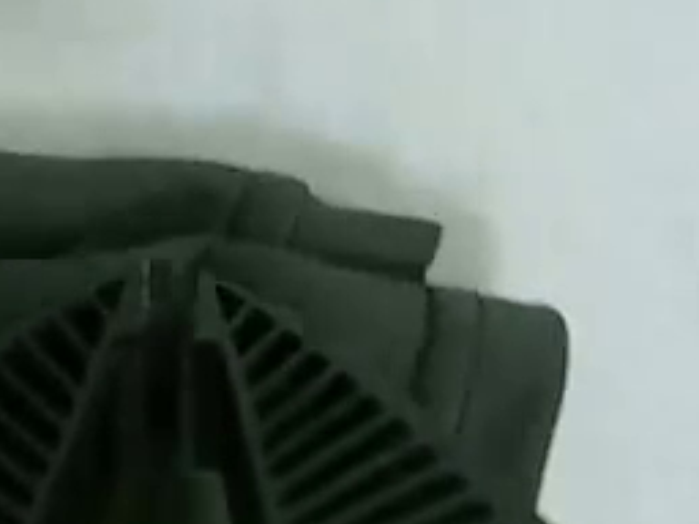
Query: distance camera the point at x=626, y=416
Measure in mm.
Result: 178 millimetres
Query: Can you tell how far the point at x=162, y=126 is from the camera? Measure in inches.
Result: 6.3 inches
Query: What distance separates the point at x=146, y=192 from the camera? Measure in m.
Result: 0.158 metres
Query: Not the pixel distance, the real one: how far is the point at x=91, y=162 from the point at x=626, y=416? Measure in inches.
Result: 3.2 inches
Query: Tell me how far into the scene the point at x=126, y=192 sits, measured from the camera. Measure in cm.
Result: 15.7 centimetres
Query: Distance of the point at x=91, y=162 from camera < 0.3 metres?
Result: Yes
